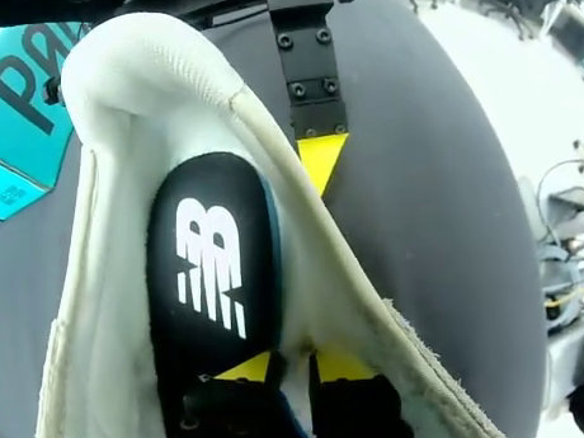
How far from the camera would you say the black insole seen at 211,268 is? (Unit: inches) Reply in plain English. From the lens, the black insole seen at 211,268 is about 4.3 inches away.
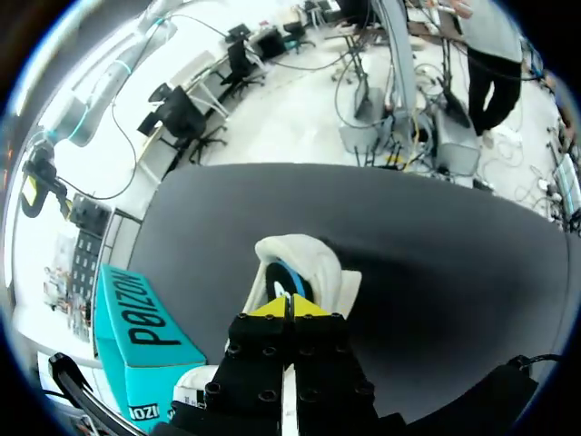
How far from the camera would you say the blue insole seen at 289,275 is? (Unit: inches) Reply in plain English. From the lens, the blue insole seen at 289,275 is about 5.5 inches away.
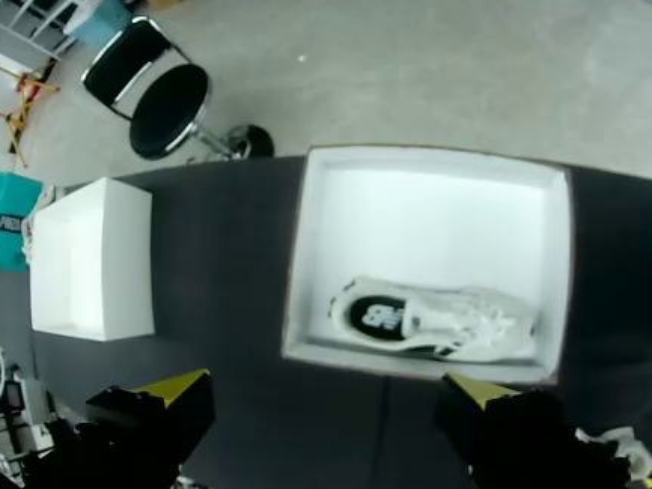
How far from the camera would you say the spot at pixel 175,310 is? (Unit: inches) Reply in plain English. From the lens, the spot at pixel 175,310 is about 22.5 inches away.
